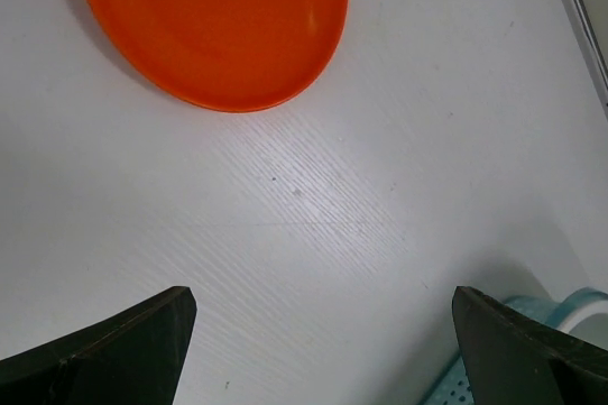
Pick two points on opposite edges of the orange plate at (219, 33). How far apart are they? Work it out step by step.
Actual size ≈ 13.3 cm
Opposite edges: (111, 42), (339, 42)
Apparent size = 339 − 111 = 228 px
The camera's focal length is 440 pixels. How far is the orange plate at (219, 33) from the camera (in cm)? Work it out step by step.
Distance = focal length × actual size / apparent size = 440 × 13.3 / 228 = 25.7 cm
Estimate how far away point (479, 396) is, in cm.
12.7
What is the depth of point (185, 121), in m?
0.262
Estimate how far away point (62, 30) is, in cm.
22.3
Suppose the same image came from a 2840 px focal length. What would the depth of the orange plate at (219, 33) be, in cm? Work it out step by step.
Distance = focal length × actual size / apparent size = 2840 × 13.3 / 228 = 165.7 cm
